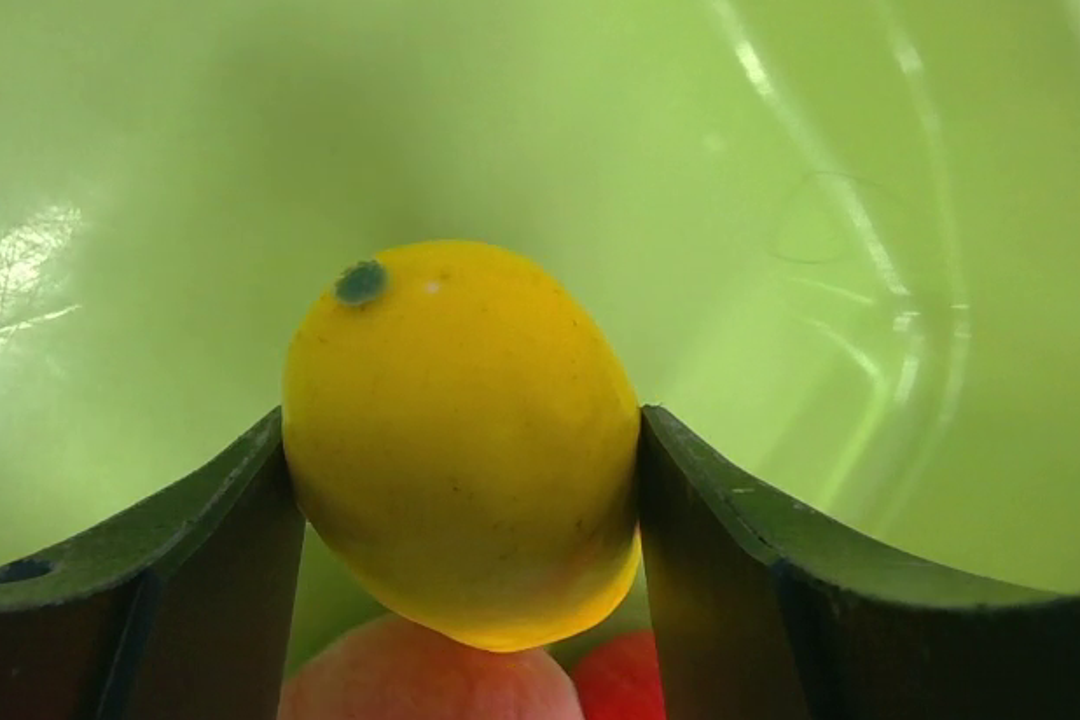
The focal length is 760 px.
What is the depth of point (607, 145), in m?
0.213
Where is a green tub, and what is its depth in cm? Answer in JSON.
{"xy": [100, 117], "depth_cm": 16.4}
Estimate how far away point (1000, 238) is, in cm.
22.2
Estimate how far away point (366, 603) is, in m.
0.203
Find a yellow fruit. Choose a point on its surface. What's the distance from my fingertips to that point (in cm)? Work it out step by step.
Where the fingertips would meet: at (475, 425), depth ≈ 14.9 cm
Yellow fruit: at (460, 406), depth ≈ 11.1 cm
Ahead = object depth − fingertip depth = 11.1 − 14.9 = -3.8 cm
Right of the fingertips ≈ -0.2 cm
Down from the fingertips ≈ -0.7 cm
Distance = √(ahead² + right² + down²) = √((-3.8)² + (-0.2)² + (-0.7)²) = 3.9 cm
